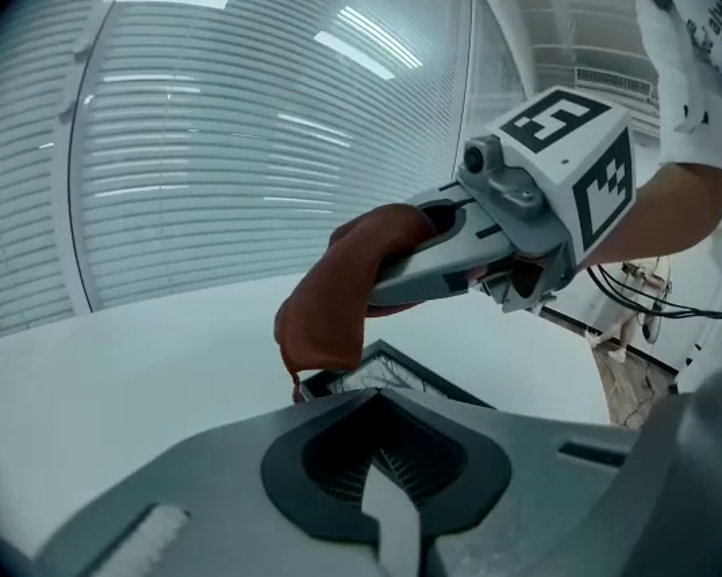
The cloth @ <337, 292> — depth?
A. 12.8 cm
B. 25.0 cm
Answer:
A
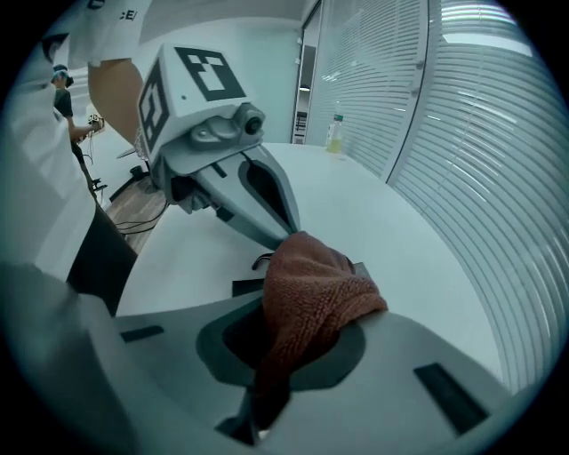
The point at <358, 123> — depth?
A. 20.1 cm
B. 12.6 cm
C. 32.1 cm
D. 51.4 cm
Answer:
D
